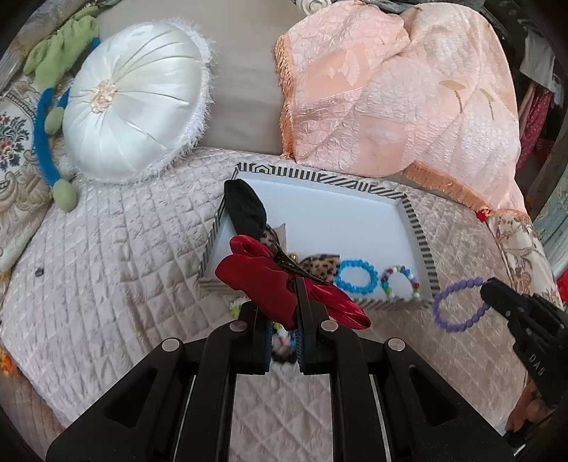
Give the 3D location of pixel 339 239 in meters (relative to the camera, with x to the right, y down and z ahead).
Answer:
(0.090, 0.010, 0.331)

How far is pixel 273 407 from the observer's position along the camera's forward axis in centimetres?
17.3

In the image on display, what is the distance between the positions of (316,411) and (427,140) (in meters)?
0.513

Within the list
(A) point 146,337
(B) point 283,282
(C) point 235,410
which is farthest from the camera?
(A) point 146,337

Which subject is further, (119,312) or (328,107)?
(328,107)

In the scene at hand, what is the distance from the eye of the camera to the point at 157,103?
286mm

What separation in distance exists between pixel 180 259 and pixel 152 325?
0.325ft

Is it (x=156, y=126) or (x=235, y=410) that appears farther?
(x=156, y=126)

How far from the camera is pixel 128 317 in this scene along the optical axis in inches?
8.10

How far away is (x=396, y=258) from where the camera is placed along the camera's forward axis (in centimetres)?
32.0

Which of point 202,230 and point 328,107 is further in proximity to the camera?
point 328,107

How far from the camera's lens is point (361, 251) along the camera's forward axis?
321mm

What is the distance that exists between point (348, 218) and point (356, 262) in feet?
0.294

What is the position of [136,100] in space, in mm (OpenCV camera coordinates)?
(-257, -235, 272)

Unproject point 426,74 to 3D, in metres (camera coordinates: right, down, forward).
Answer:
(0.347, -0.377, 0.330)

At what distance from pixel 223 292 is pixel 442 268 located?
14.87 inches

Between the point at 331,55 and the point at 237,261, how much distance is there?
43.1 cm

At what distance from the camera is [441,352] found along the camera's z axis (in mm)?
221

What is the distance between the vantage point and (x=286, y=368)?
205mm

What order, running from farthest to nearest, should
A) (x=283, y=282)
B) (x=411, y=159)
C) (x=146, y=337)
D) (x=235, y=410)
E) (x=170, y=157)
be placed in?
1. (x=411, y=159)
2. (x=170, y=157)
3. (x=146, y=337)
4. (x=235, y=410)
5. (x=283, y=282)

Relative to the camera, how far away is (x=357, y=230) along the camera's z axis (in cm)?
34.7

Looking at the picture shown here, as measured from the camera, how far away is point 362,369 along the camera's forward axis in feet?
0.172

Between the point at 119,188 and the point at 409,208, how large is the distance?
57.2cm
